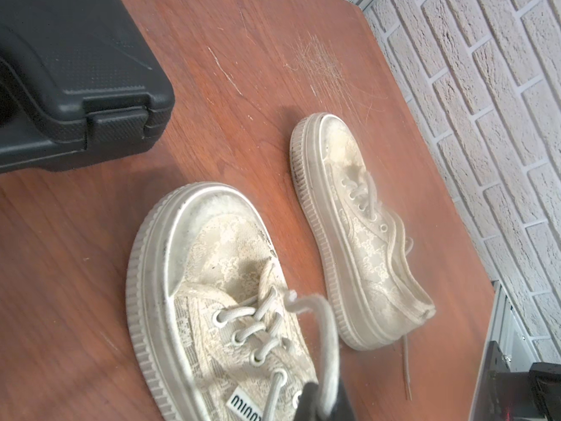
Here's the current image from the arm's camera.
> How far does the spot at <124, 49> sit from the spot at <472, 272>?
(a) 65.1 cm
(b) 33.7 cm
a
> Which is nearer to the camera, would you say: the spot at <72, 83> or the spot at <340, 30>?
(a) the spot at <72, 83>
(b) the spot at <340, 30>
a
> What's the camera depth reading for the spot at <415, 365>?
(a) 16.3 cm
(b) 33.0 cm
b
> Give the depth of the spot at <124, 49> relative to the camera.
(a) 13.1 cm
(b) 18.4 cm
b
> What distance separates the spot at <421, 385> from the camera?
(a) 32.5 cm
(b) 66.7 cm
a
